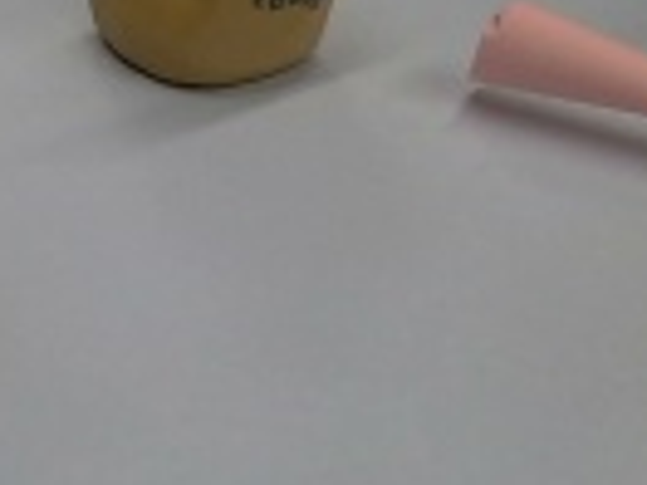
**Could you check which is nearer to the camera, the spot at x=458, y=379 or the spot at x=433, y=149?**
The spot at x=458, y=379.

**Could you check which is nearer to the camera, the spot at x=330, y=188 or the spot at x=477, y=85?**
The spot at x=330, y=188.

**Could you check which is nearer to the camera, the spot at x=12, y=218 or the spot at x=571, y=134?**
The spot at x=12, y=218.

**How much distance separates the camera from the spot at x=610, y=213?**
34.8 cm.

